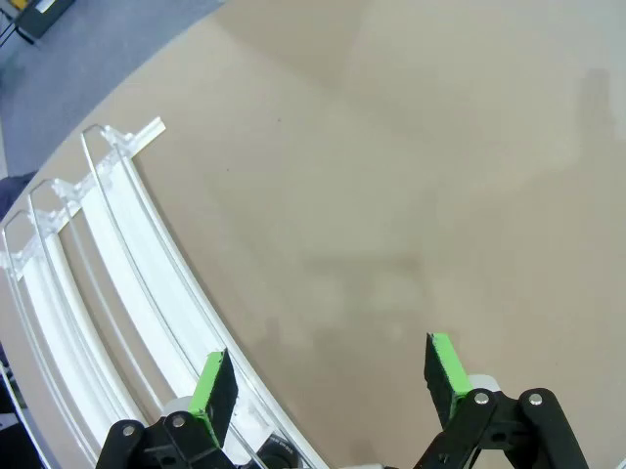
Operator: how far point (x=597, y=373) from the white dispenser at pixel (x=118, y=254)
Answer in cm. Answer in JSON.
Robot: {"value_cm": 41.0}
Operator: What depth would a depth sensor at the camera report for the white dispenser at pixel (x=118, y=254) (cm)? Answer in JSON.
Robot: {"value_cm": 26.9}
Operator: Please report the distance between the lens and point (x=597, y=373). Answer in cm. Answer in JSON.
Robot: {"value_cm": 21.0}
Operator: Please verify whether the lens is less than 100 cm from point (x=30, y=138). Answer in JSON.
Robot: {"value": false}
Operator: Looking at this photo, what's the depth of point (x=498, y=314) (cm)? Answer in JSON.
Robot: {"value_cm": 22.9}
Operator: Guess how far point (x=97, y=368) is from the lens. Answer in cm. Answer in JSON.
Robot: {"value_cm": 26.0}
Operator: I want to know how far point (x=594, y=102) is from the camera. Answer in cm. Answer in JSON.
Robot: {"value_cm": 23.5}
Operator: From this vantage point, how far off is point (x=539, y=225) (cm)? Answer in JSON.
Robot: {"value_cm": 23.2}
